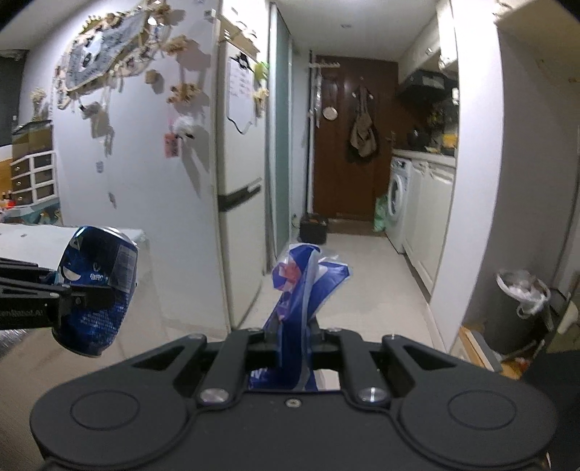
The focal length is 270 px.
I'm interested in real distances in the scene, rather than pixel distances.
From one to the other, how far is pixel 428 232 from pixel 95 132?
203.1 cm

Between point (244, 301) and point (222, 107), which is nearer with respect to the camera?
point (222, 107)

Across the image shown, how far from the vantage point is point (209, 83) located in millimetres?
844

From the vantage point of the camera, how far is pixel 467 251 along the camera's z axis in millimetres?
998

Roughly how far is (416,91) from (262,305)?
2380 millimetres

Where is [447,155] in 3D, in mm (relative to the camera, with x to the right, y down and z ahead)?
(834, -528, 1255)

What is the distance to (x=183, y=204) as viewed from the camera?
1051 millimetres

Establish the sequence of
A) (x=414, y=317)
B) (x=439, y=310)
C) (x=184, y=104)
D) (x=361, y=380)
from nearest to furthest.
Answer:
(x=361, y=380) → (x=184, y=104) → (x=439, y=310) → (x=414, y=317)

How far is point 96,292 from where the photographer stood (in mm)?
161

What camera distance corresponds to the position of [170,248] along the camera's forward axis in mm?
1143

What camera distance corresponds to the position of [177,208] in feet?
3.480

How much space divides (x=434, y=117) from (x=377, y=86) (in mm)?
728

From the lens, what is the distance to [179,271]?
1.183 m

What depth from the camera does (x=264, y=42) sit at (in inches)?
48.51

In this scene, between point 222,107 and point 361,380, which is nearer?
point 361,380

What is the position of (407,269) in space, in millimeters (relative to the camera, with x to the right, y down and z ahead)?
(906, 145, 2053)

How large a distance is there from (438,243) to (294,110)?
1.912 meters

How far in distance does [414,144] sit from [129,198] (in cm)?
245.4

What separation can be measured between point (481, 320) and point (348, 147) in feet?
7.789

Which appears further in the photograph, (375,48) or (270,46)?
(375,48)

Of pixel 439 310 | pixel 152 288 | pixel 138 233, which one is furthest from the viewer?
pixel 439 310

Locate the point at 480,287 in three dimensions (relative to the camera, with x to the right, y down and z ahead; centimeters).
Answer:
(73.8, 14.6, 89.3)

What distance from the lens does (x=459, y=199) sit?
3.603 ft
